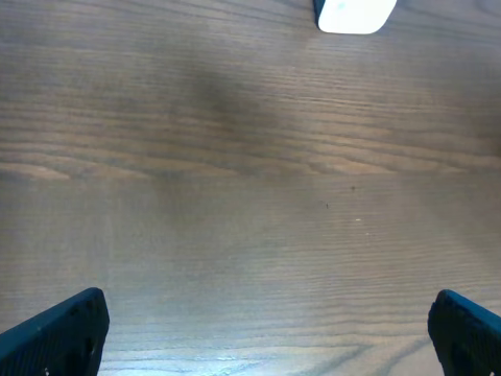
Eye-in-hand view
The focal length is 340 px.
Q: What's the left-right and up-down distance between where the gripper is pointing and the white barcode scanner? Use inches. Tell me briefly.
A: 3.6 inches right and 3.0 inches up, roughly.
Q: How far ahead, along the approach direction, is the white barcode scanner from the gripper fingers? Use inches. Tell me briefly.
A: 15.3 inches along the approach axis.
